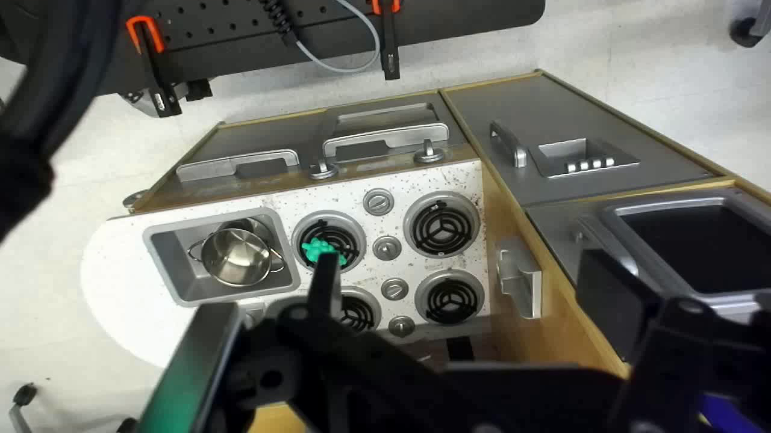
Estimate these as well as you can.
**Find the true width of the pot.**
0.129 m

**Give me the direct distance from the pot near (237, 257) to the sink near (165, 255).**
0.127 m

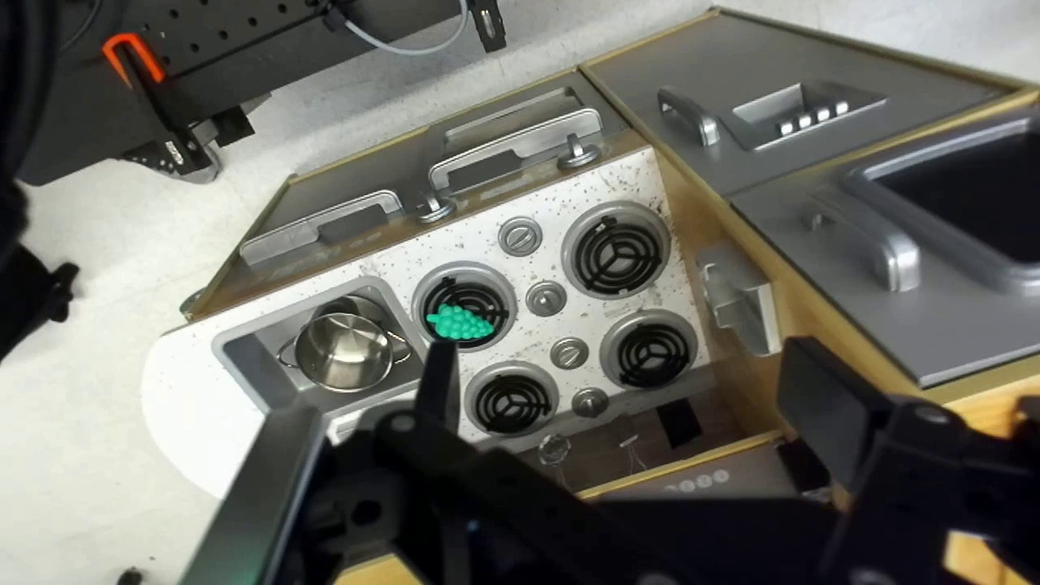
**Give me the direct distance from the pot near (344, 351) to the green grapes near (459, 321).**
0.194 m

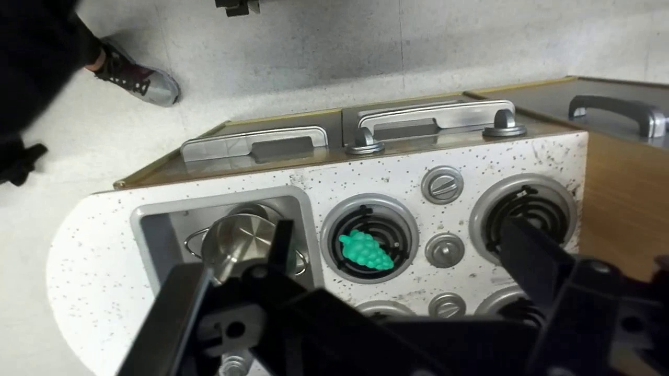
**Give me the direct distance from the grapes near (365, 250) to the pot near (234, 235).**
0.201 m

